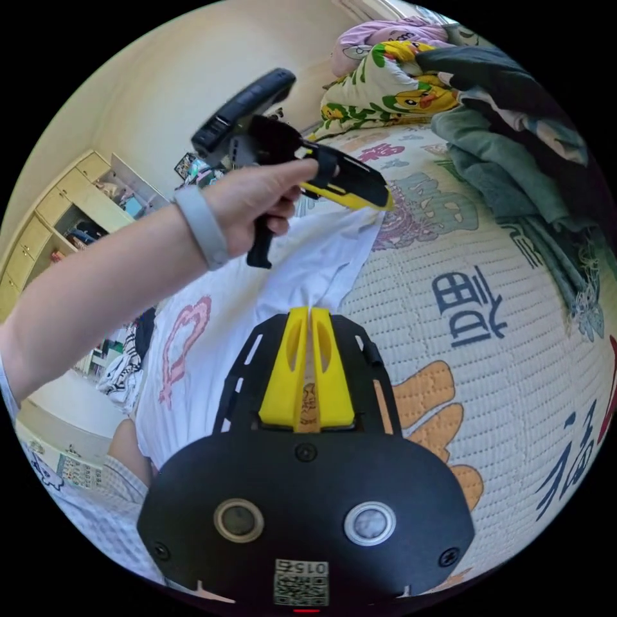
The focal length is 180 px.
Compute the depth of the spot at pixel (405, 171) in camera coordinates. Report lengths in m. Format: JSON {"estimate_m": 0.252}
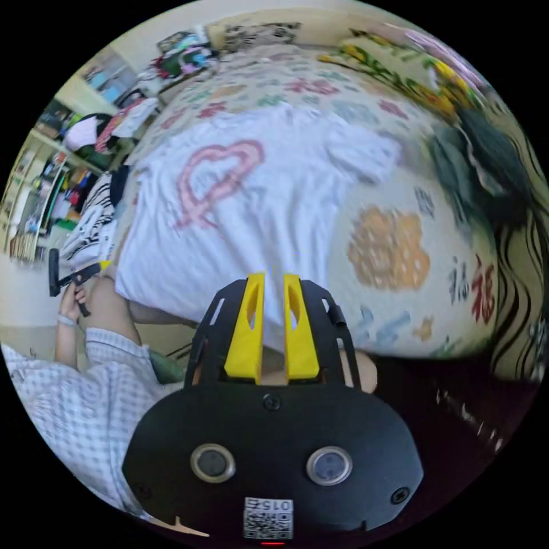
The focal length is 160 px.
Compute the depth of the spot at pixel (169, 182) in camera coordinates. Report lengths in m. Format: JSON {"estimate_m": 0.382}
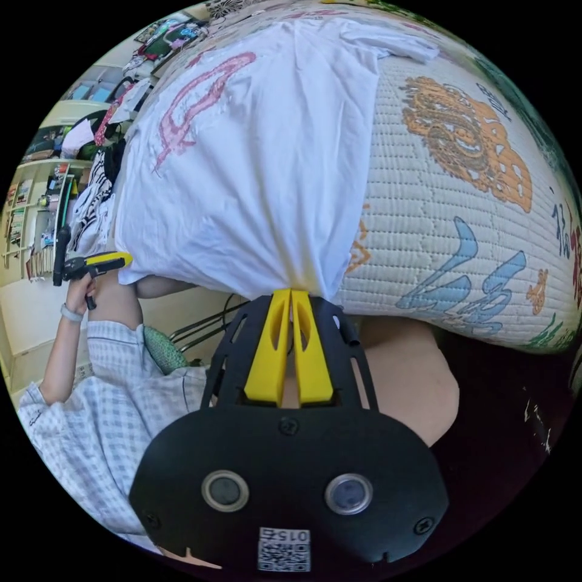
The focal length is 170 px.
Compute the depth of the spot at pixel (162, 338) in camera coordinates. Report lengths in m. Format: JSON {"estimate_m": 0.311}
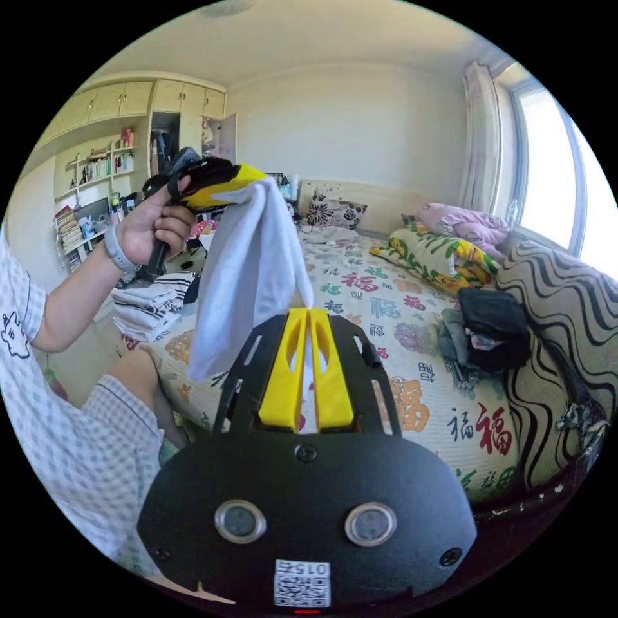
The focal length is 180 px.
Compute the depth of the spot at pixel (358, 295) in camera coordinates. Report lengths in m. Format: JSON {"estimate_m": 0.923}
